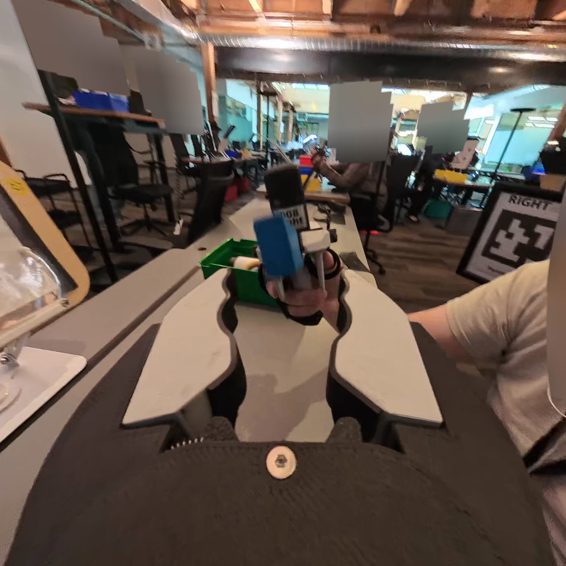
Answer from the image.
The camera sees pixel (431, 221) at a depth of 177 inches.
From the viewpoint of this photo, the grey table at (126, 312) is 24 inches away.
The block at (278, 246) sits 5 inches from the camera.
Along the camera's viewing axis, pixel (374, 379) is 3 inches out.
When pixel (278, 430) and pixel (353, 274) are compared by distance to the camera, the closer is pixel (353, 274).
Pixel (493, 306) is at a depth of 15 inches.
